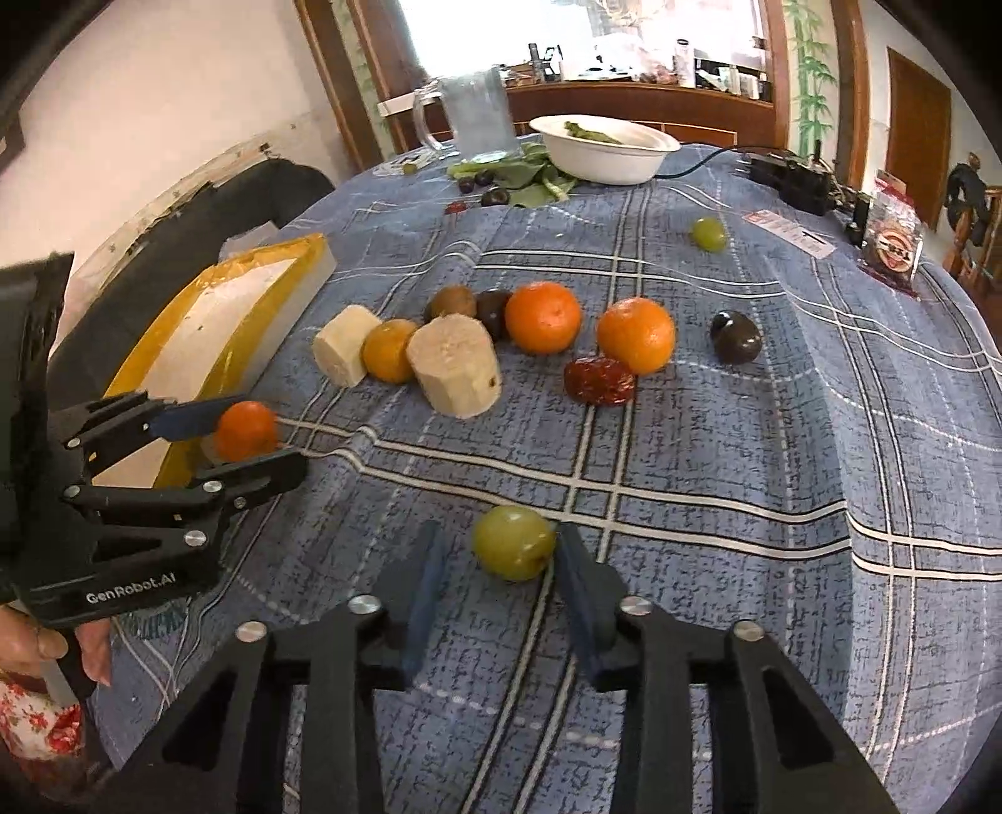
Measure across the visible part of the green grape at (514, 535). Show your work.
Actual span ≈ 2.4 cm
Edge pixels: (514, 505), (514, 582)
Span in the image = 582 - 505 = 77 px
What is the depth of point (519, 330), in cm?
16.5
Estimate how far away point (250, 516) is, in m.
0.154
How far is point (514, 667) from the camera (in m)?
0.101
